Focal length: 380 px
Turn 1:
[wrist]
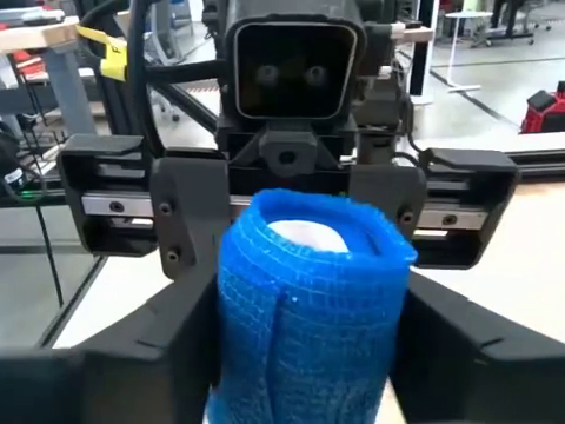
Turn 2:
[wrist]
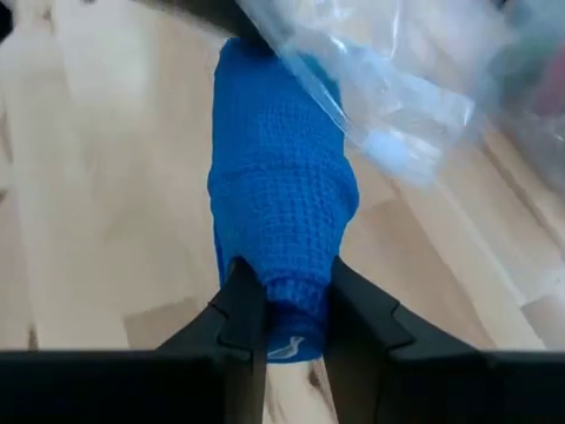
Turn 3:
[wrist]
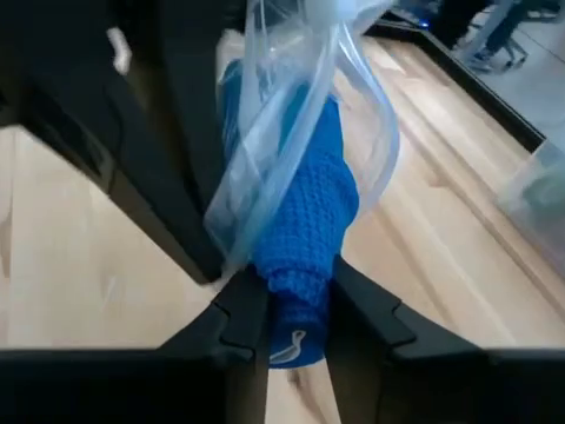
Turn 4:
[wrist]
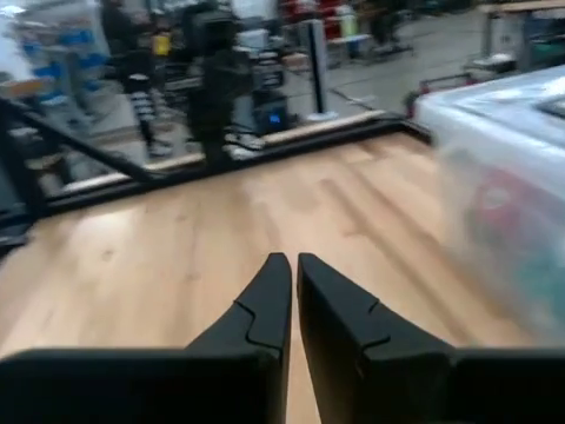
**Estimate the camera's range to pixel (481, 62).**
380.2 cm

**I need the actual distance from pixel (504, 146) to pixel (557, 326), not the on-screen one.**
13.8 cm

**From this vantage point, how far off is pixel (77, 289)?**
46.3 cm

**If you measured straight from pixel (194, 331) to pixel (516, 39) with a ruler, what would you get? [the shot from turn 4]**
394.7 cm

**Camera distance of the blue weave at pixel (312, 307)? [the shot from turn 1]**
7.2 cm

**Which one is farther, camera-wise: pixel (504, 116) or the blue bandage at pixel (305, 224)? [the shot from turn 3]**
Pixel (504, 116)

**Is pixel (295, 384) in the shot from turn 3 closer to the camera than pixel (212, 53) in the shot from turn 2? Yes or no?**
Yes

